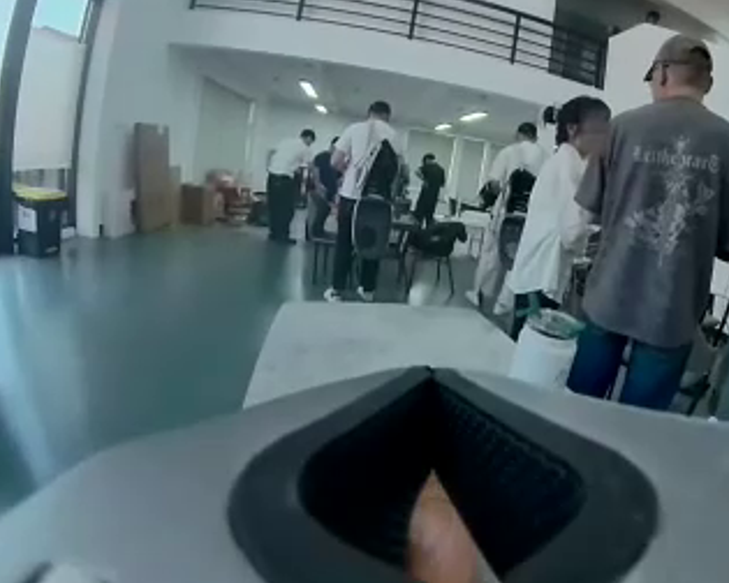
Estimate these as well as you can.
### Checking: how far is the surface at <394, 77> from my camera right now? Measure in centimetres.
402

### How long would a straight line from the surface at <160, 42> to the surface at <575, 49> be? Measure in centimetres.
576

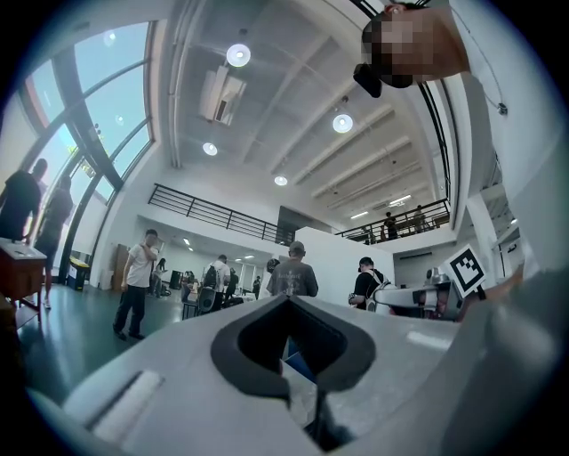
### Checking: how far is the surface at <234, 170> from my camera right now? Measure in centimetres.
543

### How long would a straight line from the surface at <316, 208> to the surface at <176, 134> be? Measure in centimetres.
710

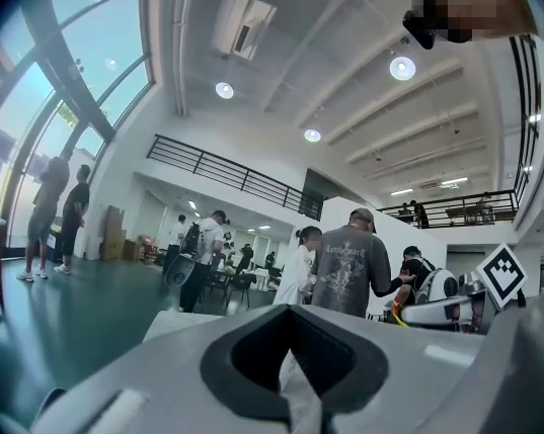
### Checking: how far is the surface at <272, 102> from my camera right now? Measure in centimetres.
479

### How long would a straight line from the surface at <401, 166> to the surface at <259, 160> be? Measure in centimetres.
584

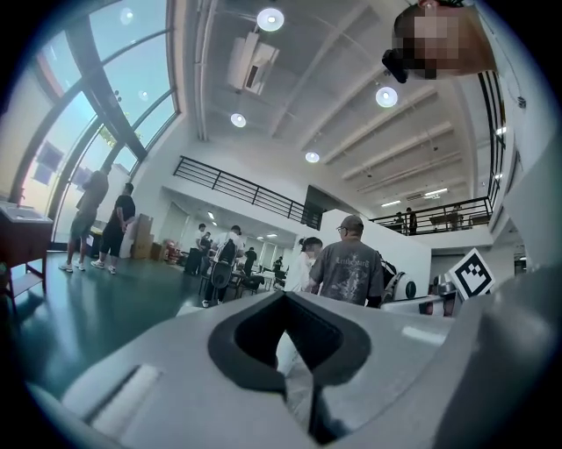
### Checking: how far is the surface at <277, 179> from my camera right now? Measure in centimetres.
520

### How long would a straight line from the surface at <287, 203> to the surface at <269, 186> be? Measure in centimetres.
100

